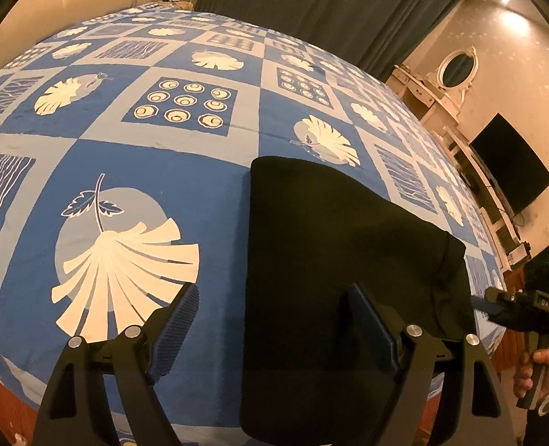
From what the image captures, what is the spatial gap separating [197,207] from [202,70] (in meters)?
0.344

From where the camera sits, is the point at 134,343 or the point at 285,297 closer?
the point at 134,343

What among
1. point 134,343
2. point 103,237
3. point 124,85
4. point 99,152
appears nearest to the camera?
point 134,343

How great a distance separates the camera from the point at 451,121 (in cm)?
166.3

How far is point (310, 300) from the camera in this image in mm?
132

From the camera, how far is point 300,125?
0.351 meters

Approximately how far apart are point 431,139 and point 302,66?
78.2 cm

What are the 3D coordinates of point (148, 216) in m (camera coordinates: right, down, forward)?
(-0.105, -0.005, 0.168)

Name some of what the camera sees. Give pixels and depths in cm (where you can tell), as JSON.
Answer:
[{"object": "bedspread", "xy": [184, 162], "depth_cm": 21.5}, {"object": "TV", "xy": [509, 166]}, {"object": "pants", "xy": [331, 258], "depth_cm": 14.7}]

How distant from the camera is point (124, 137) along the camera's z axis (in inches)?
7.98

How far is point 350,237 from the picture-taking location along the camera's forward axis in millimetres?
160

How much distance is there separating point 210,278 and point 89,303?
9.7cm

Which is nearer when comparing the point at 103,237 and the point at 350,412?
the point at 350,412

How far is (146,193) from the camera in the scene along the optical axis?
179 mm

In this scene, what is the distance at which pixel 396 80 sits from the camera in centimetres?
221.6

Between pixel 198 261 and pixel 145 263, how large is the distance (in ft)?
0.137

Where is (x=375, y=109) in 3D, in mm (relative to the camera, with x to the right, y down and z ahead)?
(346, -390, 653)

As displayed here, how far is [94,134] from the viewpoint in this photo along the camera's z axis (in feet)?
0.616
